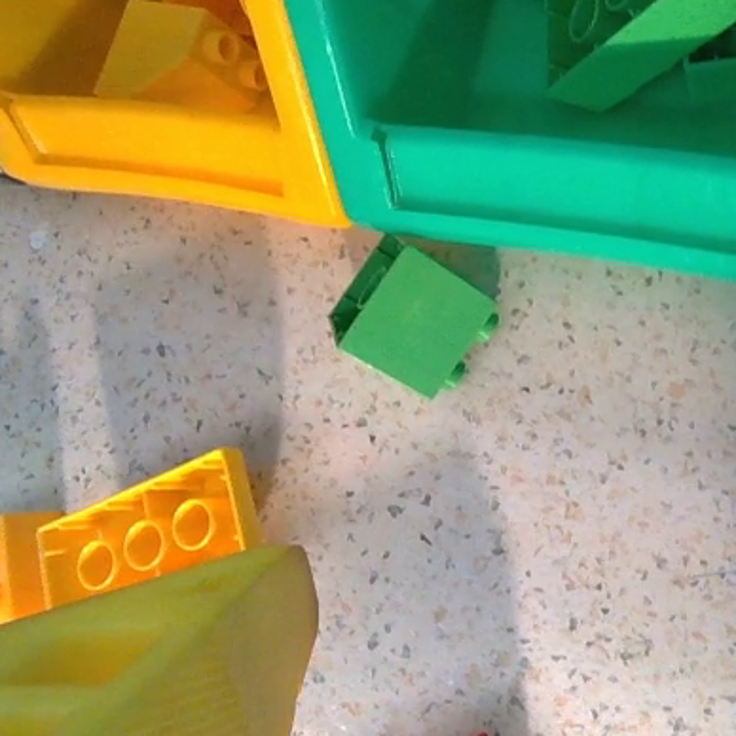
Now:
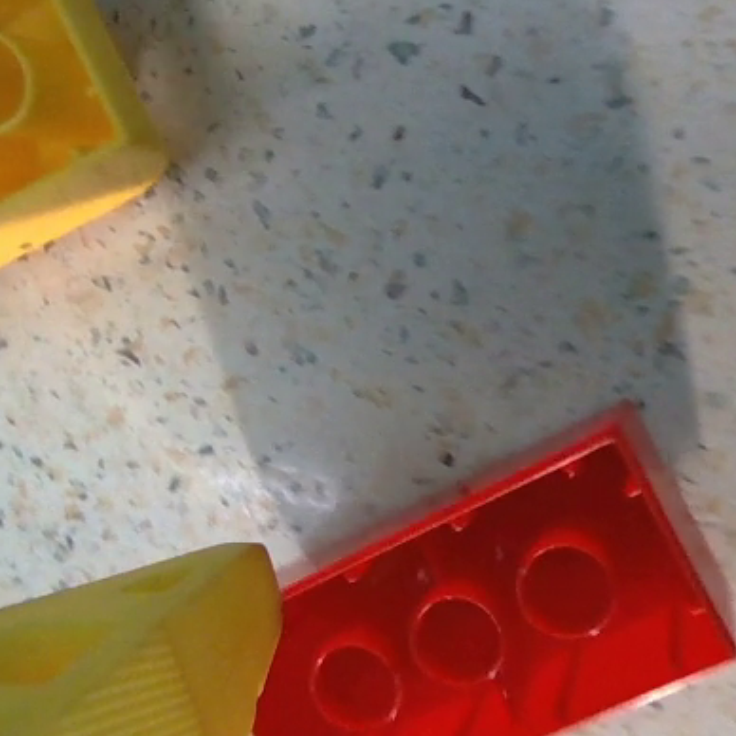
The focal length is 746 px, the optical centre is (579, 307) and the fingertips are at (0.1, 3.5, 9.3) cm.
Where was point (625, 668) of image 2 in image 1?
out of view
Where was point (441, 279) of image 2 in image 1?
[397, 641]
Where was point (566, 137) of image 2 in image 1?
[470, 568]
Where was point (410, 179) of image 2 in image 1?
[389, 581]
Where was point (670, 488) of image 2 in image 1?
out of view
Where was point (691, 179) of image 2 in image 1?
[532, 600]
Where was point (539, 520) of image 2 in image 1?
out of view
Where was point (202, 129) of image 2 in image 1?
[289, 538]
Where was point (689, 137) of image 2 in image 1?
[533, 576]
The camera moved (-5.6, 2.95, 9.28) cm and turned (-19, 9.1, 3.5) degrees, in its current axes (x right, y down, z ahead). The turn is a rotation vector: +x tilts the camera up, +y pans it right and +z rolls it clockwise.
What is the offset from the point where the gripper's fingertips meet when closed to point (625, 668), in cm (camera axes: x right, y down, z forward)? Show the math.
Same point in image 1: out of view, so can't triangulate
Depth by eye ≈ 9.3 cm
Right of the camera = (x − centre x) × depth ÷ focal length = (625 − 579) × 9.3 ÷ 746 = 0.6 cm
Down from the camera = (y − centre y) × depth ÷ focal length = (668 − 307) × 9.3 ÷ 746 = 4.5 cm
From the fingertips = (right, down, depth) − fingertips = (0.6, 4.5, 9.3) − (0.1, 3.5, 9.3) = (0.5, 1.0, 0.0) cm
Would closing now pinch that exact spot? maybe
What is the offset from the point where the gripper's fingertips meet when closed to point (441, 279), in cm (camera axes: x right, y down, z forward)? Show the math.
Same point in image 1: (397, 641)
Lens distortion: small
Without the rotation = (397, 641) rotated by (19, -9.1, -3.5) degrees = (300, 396)
Shift in x = 300 − 441 = -141 px
Pixels from centre = 300 − 579 = -279 px
Depth = (focal length × move right − pixels from centre × move ahead) ÷ shift = (746 × (-5.6) − (-279) × 9.28) ÷ (-141) = (-4177.6 − (-2589.12)) ÷ (-141) = -1588.48 ÷ (-141) = 11.3 cm
Right of the camera = (x − centre x) × depth ÷ focal length = (441 − 579) × 11.3 ÷ 746 = -2.1 cm
Down from the camera = (y − centre y) × depth ÷ focal length = (279 − 307) × 11.3 ÷ 746 = -0.4 cm
From the fingertips = (right, down, depth) − fingertips = (-2.1, -0.4, 11.3) − (0.1, 3.5, 9.3) = (-2.2, -3.9, 2.0) cm
Would closing now pinch that exact spot? no
